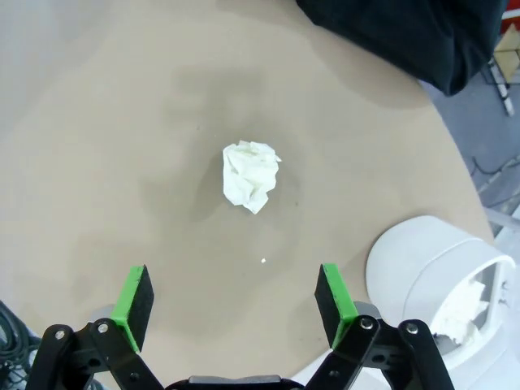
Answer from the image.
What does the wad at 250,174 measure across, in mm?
Just about 52 millimeters.
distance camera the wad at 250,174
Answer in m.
Close to 0.272 meters.
